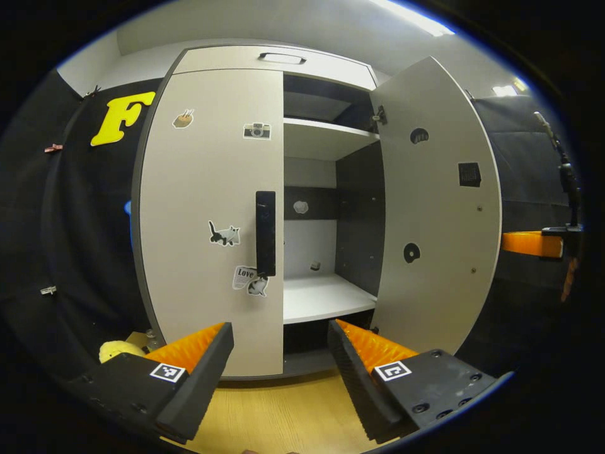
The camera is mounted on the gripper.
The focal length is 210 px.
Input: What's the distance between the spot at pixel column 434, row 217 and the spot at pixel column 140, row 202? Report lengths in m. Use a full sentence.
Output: The distance from the spot at pixel column 434, row 217 to the spot at pixel column 140, row 202 is 0.500 m.
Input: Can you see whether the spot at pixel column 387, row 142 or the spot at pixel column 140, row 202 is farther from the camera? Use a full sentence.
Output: For the spot at pixel column 387, row 142 versus the spot at pixel column 140, row 202, the deeper object is the spot at pixel column 387, row 142.
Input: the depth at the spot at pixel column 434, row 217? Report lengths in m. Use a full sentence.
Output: From the look of it, the spot at pixel column 434, row 217 is 0.291 m from the camera.
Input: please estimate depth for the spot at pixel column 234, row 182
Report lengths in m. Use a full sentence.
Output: Relative to the camera, the spot at pixel column 234, row 182 sits at a depth of 0.310 m.
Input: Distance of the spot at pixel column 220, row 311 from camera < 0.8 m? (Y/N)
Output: Y
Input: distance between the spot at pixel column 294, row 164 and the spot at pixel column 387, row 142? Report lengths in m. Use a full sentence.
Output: The distance separating the spot at pixel column 294, row 164 and the spot at pixel column 387, row 142 is roughly 0.339 m.
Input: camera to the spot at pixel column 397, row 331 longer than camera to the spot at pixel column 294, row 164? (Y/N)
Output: N
